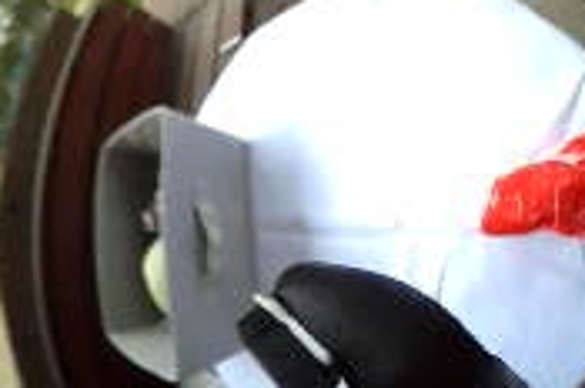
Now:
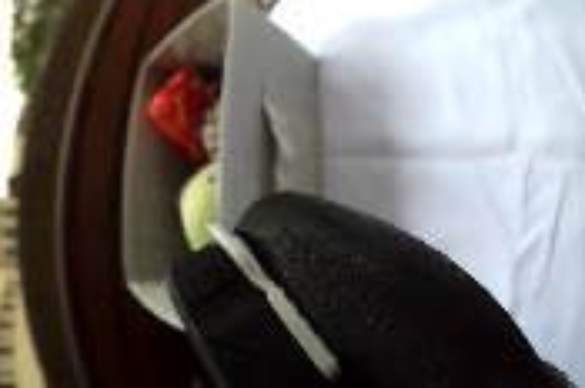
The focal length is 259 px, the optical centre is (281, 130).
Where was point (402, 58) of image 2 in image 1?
[317, 146]
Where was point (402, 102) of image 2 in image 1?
[316, 185]
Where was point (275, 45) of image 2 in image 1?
[206, 145]
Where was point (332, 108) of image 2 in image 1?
[262, 187]
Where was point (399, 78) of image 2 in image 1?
[314, 164]
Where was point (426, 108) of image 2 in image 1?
[334, 192]
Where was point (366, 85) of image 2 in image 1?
[288, 168]
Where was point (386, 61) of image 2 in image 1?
[304, 148]
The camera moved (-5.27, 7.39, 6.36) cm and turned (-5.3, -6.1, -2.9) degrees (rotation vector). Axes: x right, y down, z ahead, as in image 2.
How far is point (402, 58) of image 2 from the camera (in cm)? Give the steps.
Same point in image 1: (317, 146)
Lens distortion: too large to triangulate
Depth by eye: about 26.9 cm
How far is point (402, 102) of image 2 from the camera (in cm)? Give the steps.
Same point in image 1: (316, 185)
Lens distortion: too large to triangulate
Depth by eye: about 26.1 cm
